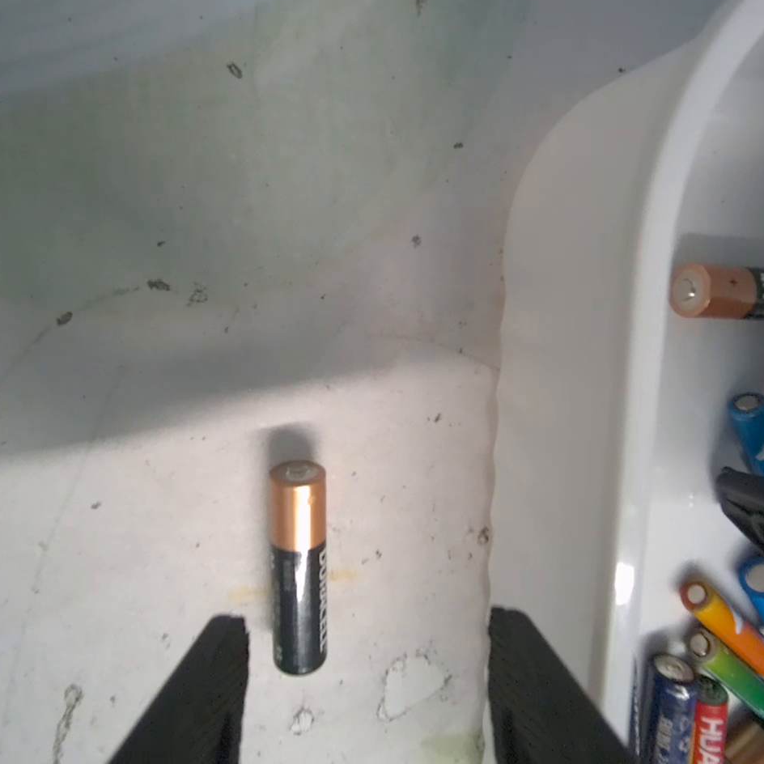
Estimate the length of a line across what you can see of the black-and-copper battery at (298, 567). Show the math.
True size ≈ 5.0 cm
Edge pixels: (297, 460), (299, 674)
Size in the image = √((299 − 297)² + (674 − 460)²) = 214 px
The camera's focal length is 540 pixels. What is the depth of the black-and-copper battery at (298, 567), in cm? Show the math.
Distance = focal length × true size / size in the image = 540 × 5.0 / 214 = 12.6 cm
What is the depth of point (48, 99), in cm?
11.3
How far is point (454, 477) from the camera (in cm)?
14.9
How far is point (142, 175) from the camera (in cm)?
12.0
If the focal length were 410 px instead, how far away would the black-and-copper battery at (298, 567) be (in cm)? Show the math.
Distance = focal length × true size / size in the image = 410 × 5.0 / 214 = 9.6 cm
